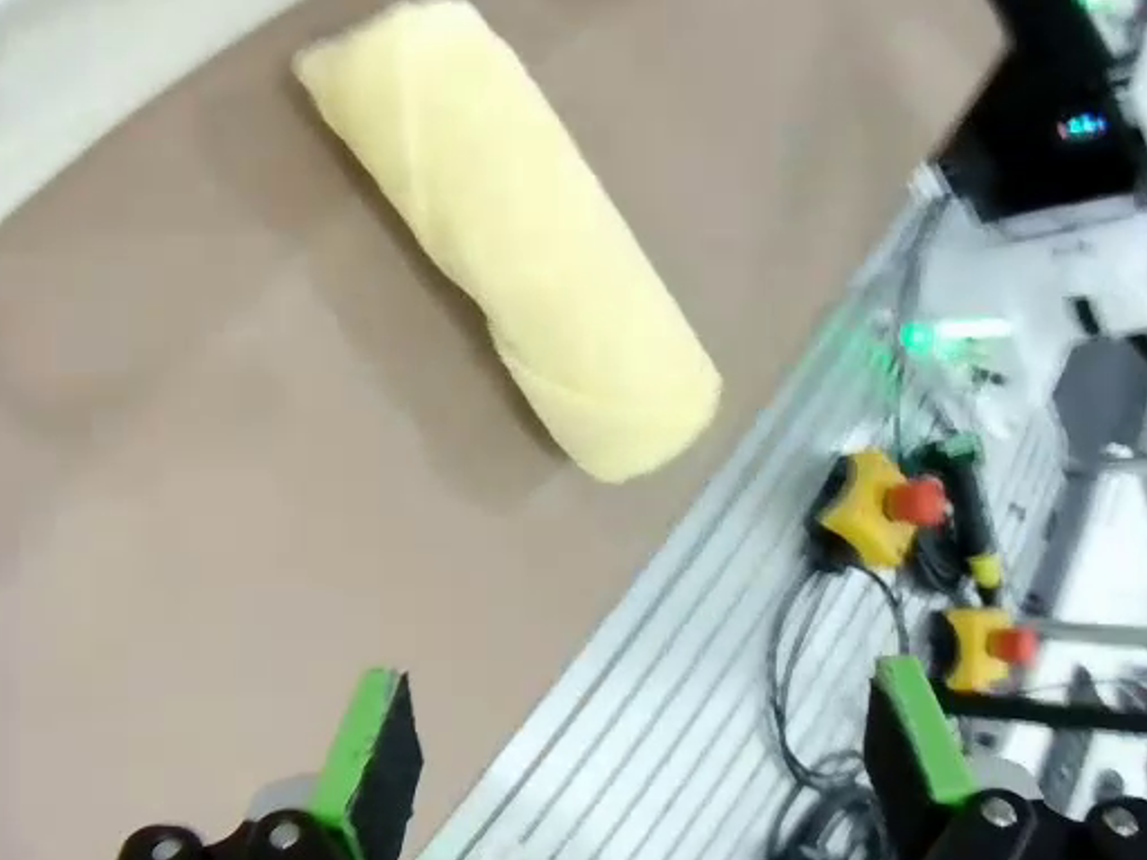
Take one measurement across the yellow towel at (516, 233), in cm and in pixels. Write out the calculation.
Actual size ≈ 7.1 cm
Endpoints: (453, 279), (593, 178)
Apparent size = √((593 − 453)² + (279 − 178)²) = 173 px
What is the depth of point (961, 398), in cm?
80.0
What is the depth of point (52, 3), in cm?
16.1
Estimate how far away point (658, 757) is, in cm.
58.2
